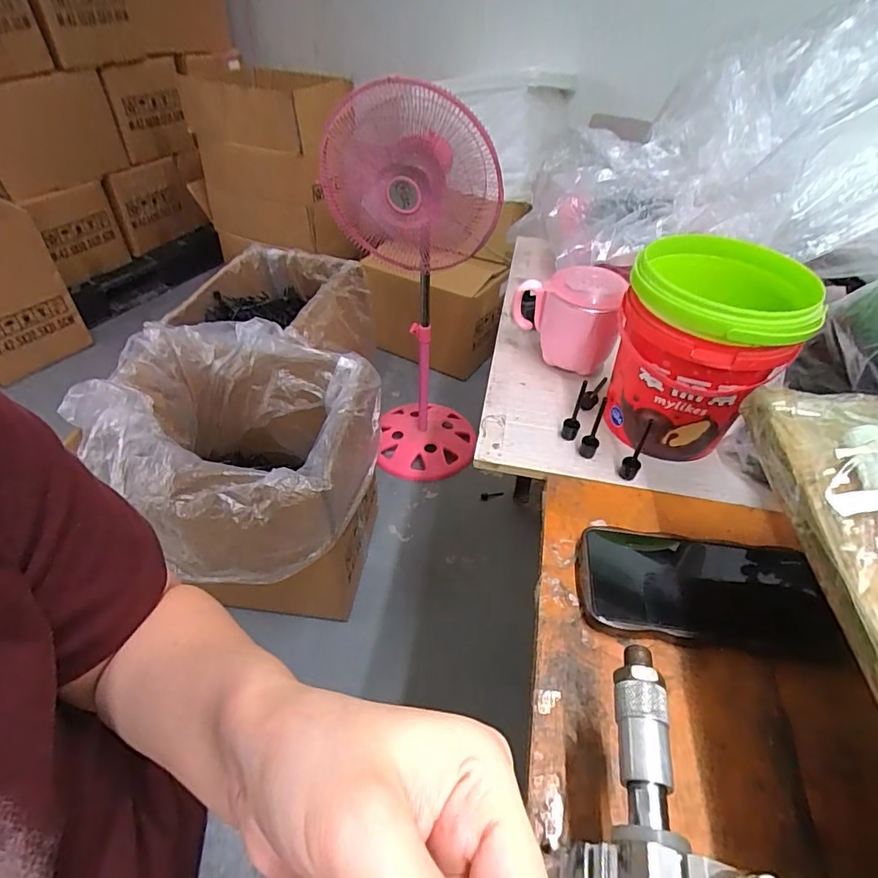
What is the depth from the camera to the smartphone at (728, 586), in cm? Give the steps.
Opposite edges: (575, 581), (831, 610)
Real size parallel to the image plane ≈ 17.7 cm
Apparent size = sqrt((831 - 575)^2 + (610 - 581)^2) = 258 px
Focal length ≈ 510 px
Depth = focal length * real size / apparent size = 510 * 17.7 / 258 = 35.0 cm
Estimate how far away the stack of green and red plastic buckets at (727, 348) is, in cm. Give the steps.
Opposite edges: (694, 234), (694, 461)
Real size parallel to the image plane ≈ 19.4 cm
Apparent size = 461 - 234 = 227 px
Depth = focal length * real size / apparent size = 510 * 19.4 / 227 = 43.6 cm
